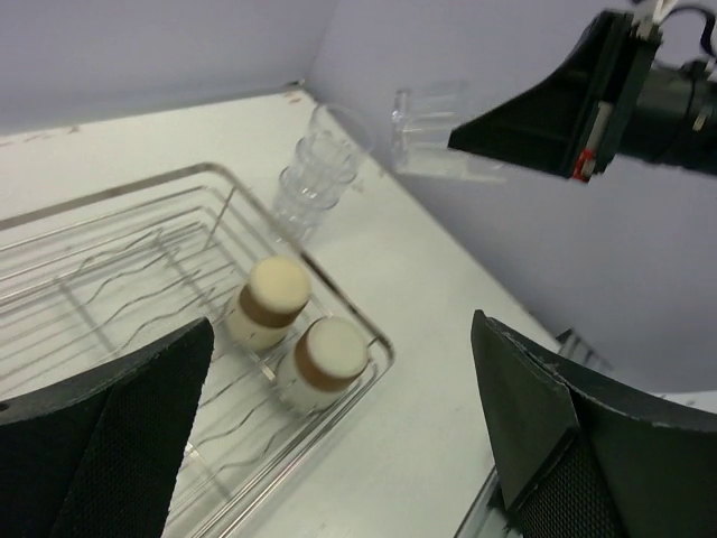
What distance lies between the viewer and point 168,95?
0.705 meters

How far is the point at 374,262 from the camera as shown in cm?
68.2

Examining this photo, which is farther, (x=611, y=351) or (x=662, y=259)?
(x=611, y=351)

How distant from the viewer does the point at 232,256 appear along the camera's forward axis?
56.2cm

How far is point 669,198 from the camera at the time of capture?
2.075 ft

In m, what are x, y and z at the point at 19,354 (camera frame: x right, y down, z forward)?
(-0.318, 0.075, 0.396)

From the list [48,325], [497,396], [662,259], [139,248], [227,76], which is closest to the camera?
[497,396]

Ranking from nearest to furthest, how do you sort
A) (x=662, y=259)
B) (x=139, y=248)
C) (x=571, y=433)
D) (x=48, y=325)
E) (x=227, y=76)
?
1. (x=571, y=433)
2. (x=48, y=325)
3. (x=139, y=248)
4. (x=662, y=259)
5. (x=227, y=76)

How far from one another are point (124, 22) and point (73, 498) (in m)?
0.663

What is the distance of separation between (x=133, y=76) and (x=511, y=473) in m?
0.732

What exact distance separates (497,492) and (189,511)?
1.176ft

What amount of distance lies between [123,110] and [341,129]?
0.392 m

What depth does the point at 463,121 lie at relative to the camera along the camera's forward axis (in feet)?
1.029

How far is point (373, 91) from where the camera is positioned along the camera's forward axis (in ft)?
2.816

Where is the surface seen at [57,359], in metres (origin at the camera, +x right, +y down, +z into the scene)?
(-0.290, 0.082, 0.407)

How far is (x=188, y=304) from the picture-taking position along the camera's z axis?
0.496 m

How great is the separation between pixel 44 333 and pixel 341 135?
619 mm

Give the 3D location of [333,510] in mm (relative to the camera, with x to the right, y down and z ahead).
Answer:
(-33, 241, 440)

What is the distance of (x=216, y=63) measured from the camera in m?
0.729

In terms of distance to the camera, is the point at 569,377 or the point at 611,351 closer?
the point at 569,377

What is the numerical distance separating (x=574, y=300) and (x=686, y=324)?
0.167 meters

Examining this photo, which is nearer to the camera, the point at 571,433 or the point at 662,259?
the point at 571,433

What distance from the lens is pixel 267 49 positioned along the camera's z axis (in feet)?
2.584
